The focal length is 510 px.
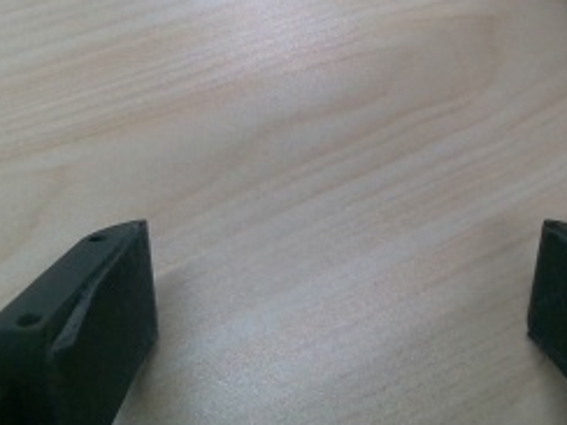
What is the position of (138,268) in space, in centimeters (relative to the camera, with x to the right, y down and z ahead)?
(-2.6, 1.0, 9.2)

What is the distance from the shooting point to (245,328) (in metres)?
0.121

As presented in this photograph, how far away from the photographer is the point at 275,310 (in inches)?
4.86

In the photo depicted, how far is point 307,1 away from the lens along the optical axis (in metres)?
0.177

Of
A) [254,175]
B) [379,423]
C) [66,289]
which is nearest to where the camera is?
[66,289]

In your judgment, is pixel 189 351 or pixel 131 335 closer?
pixel 131 335

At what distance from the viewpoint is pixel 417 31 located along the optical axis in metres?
0.171

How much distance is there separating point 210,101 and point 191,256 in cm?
5.2

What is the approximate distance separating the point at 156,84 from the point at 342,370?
102 mm

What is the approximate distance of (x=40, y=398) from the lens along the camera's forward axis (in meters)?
0.064

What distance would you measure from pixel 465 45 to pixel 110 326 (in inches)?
5.70

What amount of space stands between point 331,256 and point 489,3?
115 mm

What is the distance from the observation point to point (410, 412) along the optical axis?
0.112m

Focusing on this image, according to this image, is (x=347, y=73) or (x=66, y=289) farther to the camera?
(x=347, y=73)

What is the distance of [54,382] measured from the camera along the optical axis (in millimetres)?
64

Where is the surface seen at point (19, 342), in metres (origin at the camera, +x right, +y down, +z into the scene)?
(-0.033, 0.016, 0.063)

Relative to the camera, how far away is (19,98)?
6.12 inches

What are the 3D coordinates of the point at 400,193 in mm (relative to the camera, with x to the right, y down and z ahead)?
(33, -5, 140)

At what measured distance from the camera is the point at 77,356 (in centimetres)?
6.9

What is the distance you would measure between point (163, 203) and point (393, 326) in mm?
68

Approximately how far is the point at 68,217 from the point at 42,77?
53mm

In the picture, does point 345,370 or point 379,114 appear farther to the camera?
point 379,114

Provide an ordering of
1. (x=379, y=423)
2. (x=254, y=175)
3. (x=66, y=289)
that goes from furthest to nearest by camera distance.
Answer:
(x=254, y=175) > (x=379, y=423) > (x=66, y=289)
